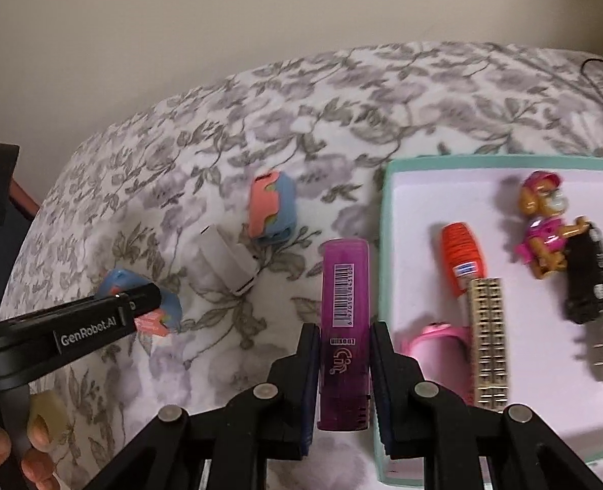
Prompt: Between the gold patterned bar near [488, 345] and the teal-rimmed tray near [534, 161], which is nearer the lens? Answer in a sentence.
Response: In the depth comparison of the teal-rimmed tray near [534, 161] and the gold patterned bar near [488, 345], the closer one is the gold patterned bar.

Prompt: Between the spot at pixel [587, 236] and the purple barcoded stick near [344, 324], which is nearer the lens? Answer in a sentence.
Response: In the depth comparison of the purple barcoded stick near [344, 324] and the spot at pixel [587, 236], the closer one is the purple barcoded stick near [344, 324].

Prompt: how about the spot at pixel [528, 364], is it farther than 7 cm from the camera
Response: yes

